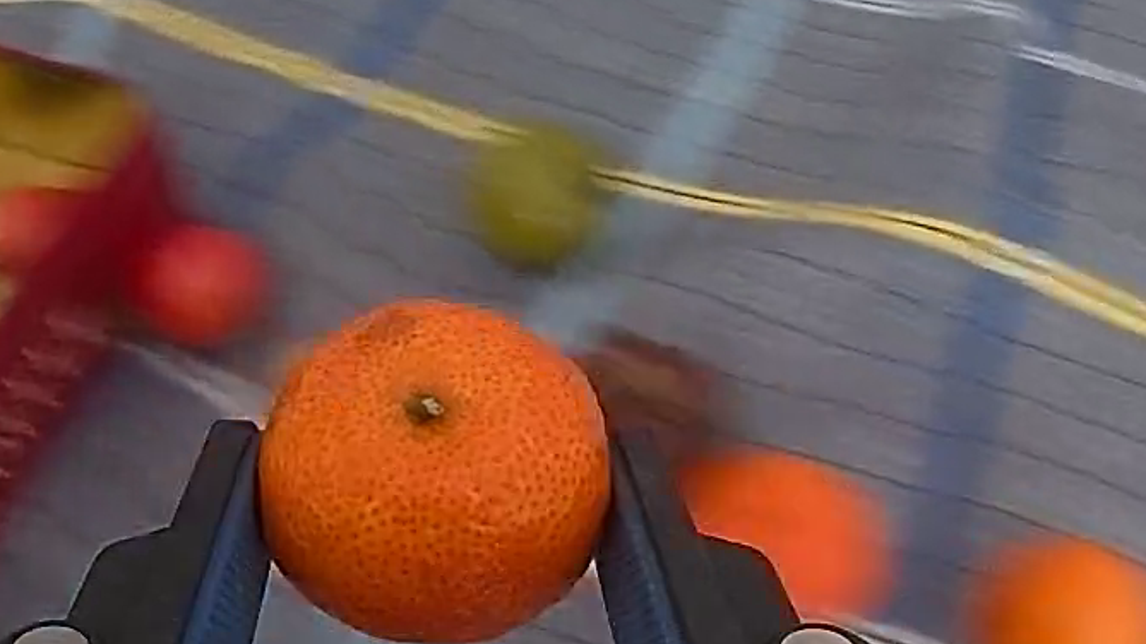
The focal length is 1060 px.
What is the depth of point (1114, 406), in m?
0.219
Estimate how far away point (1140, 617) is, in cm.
15.8
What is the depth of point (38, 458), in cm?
25.2
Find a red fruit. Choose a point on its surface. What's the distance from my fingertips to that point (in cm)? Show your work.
Where the fingertips would meet: at (436, 465), depth ~ 12.9 cm
Red fruit: at (197, 280), depth ~ 26.1 cm
Ahead = object depth - fingertip depth = 26.1 - 12.9 = 13.2 cm
Right of the fingertips ~ -5.9 cm
Down from the fingertips ~ -1.0 cm
Total distance = sqrt(ahead**2 + right**2 + down**2) = sqrt(13.2**2 + (-5.9)**2 + (-1.0)**2) = 14.5 cm
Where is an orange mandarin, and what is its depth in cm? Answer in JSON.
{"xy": [434, 473], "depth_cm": 10.0}
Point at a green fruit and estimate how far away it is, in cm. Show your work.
Position in the image: (537, 194)
Opposite edges: (471, 159), (599, 232)
Apparent size = sqrt((599 - 471)**2 + (232 - 159)**2) = 147 px
Physical size ~ 3.7 cm
Depth = focal length * physical size / apparent size = 1060 * 3.7 / 147 = 26.7 cm
